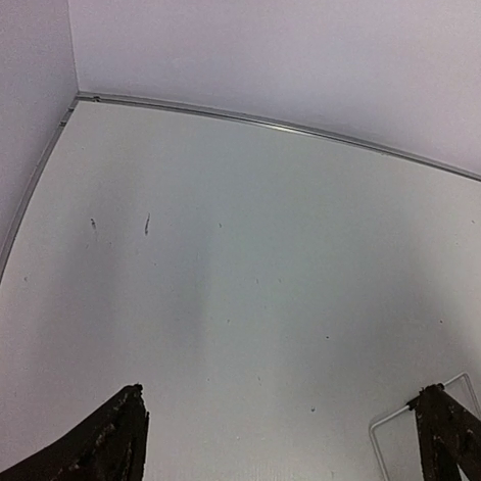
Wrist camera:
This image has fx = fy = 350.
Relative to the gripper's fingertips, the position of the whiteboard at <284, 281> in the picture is higher.
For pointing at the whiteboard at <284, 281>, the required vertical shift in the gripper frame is down.
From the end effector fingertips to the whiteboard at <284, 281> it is 0.285 m.
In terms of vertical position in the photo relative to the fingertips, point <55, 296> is further up.
